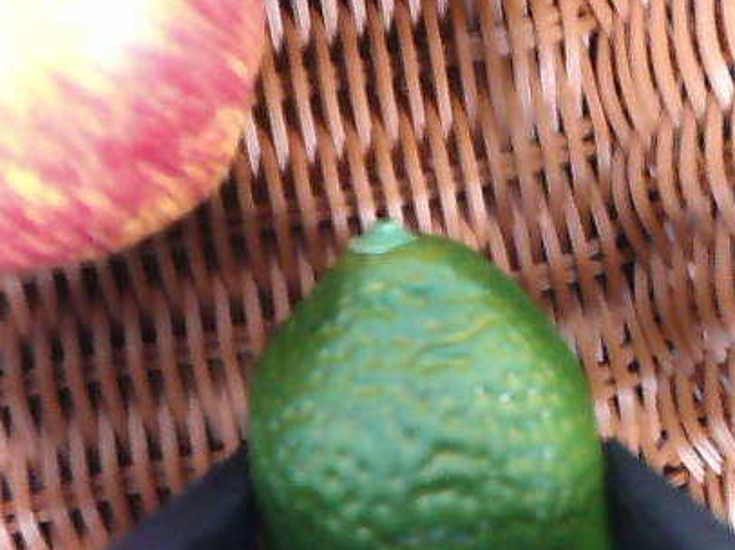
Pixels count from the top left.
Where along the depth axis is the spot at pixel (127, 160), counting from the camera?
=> I'd estimate 10.2 cm.
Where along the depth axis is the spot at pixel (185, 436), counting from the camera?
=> I'd estimate 15.9 cm.
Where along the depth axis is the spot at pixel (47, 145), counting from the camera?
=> I'd estimate 9.6 cm.
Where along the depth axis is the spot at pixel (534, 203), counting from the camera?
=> I'd estimate 15.7 cm.
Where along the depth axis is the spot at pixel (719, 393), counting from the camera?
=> I'd estimate 14.4 cm.
